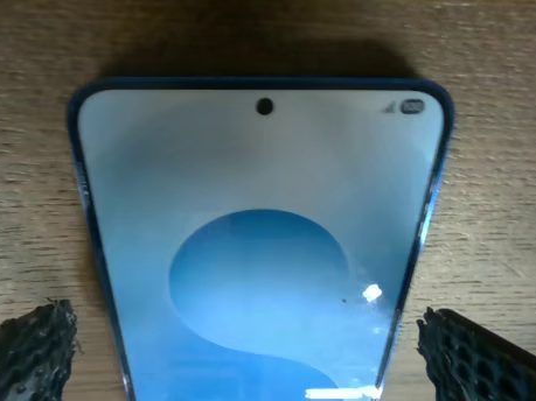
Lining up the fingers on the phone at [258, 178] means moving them 0.002 m right and 0.040 m up.
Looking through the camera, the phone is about 0.079 m away.
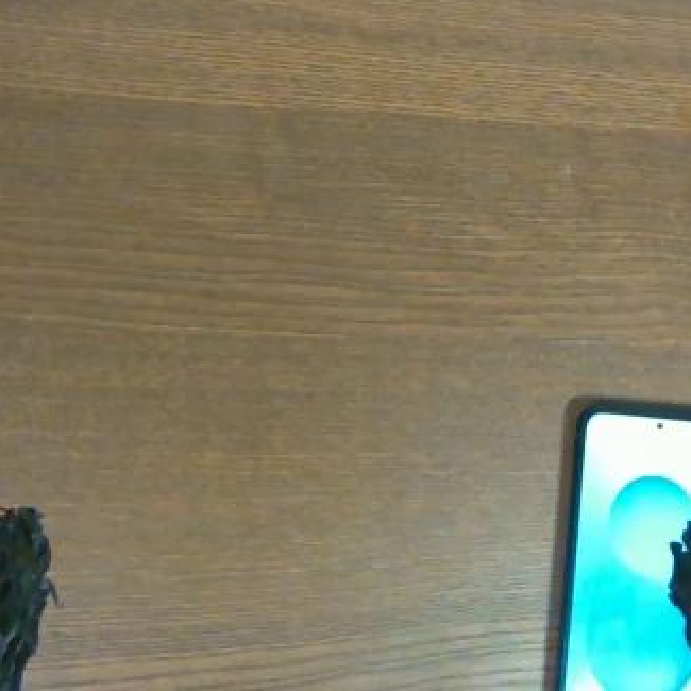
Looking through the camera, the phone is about 0.323 m away.
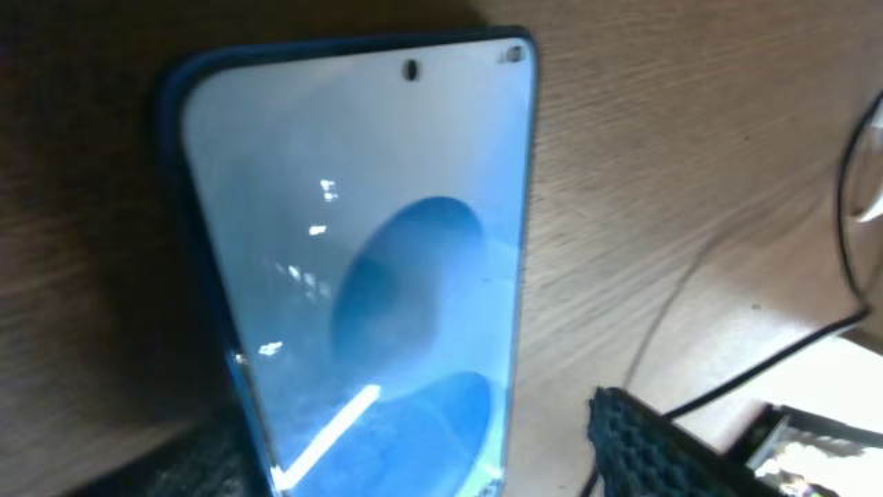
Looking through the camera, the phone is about 0.072 m away.
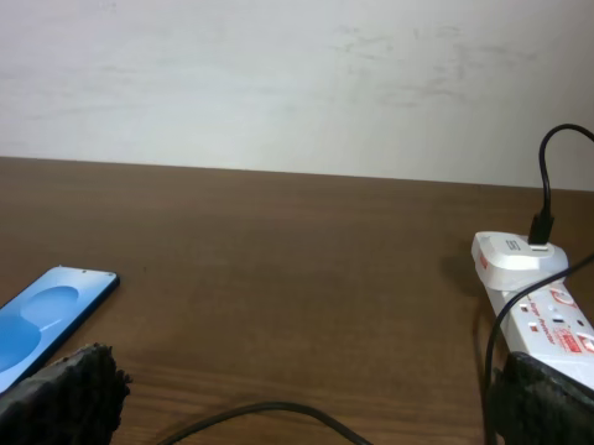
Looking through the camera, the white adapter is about 0.309 m away.
